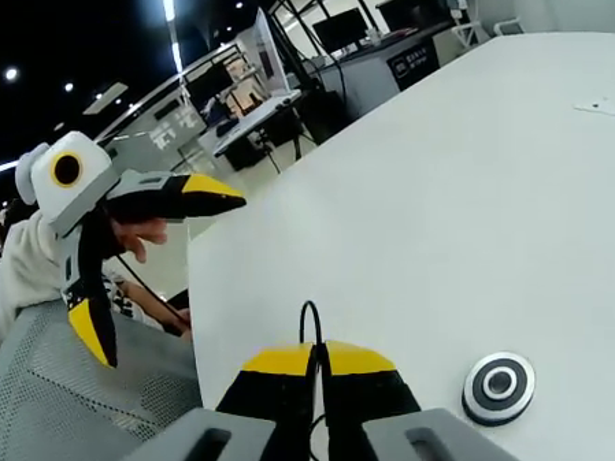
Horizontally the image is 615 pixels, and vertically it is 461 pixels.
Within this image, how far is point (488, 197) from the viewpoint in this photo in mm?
240

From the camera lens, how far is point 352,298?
0.796 ft

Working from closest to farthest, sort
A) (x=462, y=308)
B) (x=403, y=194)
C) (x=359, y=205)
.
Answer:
(x=462, y=308), (x=403, y=194), (x=359, y=205)

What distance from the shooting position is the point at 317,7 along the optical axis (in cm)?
391.3

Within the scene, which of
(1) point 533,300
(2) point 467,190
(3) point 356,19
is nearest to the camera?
(1) point 533,300

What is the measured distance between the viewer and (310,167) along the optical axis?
53.2 cm

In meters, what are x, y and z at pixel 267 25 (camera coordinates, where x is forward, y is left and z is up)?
(0.579, 0.101, 0.503)

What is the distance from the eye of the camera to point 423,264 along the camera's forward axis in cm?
22.9

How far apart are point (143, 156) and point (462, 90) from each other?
5.807m

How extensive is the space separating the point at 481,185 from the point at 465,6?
227.7 cm

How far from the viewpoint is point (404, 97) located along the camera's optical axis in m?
0.588

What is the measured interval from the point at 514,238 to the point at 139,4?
13.197 ft

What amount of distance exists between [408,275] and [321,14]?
17.385 ft

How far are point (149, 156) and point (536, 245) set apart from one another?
597.1 centimetres

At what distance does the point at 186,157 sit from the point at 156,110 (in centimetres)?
117.5

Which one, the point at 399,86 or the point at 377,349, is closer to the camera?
the point at 377,349

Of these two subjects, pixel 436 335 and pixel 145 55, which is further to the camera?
pixel 145 55

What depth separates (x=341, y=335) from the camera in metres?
0.218

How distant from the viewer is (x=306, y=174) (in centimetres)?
52.1

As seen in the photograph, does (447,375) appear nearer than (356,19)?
Yes

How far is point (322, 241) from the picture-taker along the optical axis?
33.2 cm

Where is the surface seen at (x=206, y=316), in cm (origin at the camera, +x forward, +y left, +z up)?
(33.1, 12.4, -10.8)

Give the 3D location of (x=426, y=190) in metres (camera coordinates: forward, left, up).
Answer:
(0.302, -0.133, 0.043)
